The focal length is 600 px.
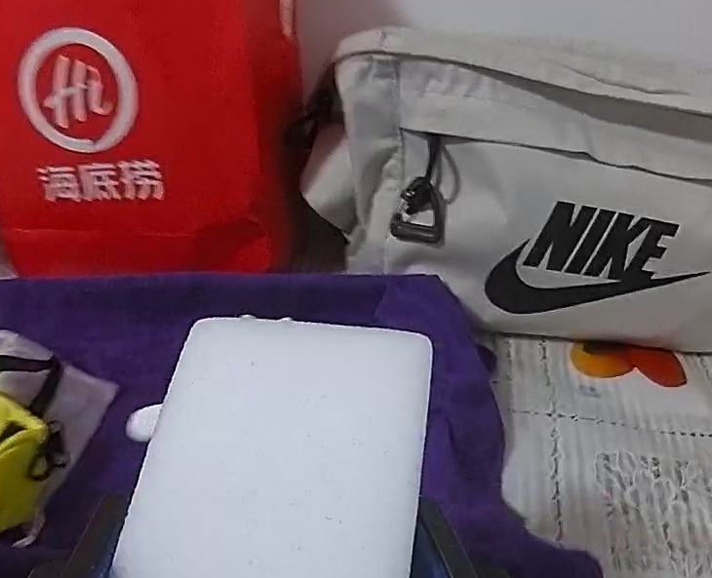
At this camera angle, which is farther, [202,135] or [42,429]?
[202,135]

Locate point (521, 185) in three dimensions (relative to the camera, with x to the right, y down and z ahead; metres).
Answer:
(0.095, -0.060, 0.331)

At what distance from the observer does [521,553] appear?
0.212 metres

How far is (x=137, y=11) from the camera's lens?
0.306 meters

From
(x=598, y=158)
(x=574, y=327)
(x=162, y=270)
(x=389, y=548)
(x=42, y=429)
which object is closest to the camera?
(x=389, y=548)

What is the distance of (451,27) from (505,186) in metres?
0.163

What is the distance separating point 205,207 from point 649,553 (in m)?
0.326

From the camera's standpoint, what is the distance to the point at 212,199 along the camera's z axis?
372 mm

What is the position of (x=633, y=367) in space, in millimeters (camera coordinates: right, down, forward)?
(182, 46, 360)

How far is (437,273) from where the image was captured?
0.362 meters

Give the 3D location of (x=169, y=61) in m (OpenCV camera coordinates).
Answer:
(-0.104, -0.136, 0.323)

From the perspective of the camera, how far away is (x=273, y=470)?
100 millimetres

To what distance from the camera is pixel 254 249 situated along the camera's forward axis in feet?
1.286

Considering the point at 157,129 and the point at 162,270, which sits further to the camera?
the point at 162,270

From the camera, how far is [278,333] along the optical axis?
0.399ft

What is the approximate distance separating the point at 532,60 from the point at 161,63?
0.702 feet

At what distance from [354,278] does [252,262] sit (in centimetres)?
7.6

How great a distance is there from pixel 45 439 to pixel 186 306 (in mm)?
134

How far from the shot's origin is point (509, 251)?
1.129 feet

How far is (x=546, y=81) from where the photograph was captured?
1.046 feet

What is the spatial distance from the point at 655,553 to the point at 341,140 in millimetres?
308

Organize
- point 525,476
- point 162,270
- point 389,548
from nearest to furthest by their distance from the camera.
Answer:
1. point 389,548
2. point 525,476
3. point 162,270

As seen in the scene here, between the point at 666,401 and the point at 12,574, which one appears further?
the point at 666,401
